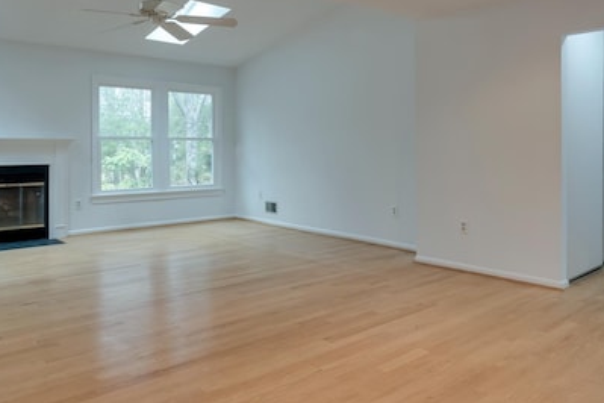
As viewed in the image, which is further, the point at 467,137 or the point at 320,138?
the point at 320,138

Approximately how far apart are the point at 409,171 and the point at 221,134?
3663 millimetres

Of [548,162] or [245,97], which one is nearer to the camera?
[548,162]

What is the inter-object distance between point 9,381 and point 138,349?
0.68 metres

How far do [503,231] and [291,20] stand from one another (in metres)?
4.02

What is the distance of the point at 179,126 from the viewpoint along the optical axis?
313 inches

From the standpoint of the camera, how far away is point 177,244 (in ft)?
20.7

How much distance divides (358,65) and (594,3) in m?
3.00

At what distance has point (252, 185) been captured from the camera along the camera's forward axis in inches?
331

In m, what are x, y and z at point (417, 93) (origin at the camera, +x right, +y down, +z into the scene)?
(1.17, -1.11, 5.16)

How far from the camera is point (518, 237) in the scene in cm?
453

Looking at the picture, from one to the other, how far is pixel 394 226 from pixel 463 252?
1.33m

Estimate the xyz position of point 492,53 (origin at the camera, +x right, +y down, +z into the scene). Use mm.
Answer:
(1699, -1322, 4526)

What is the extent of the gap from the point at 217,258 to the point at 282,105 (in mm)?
2984

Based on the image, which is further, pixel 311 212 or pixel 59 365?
pixel 311 212

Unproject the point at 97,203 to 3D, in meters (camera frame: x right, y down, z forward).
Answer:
(-2.87, 0.02, 7.11)

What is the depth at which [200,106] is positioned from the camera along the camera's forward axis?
820cm

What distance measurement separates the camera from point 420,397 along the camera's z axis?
2.50m

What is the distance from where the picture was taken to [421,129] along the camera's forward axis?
5.16m

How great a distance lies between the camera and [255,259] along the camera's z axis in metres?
5.50

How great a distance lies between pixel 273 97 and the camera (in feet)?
25.5

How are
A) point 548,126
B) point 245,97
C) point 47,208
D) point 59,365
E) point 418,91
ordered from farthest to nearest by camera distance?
point 245,97, point 47,208, point 418,91, point 548,126, point 59,365

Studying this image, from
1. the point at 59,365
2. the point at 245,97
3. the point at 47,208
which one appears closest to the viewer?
the point at 59,365
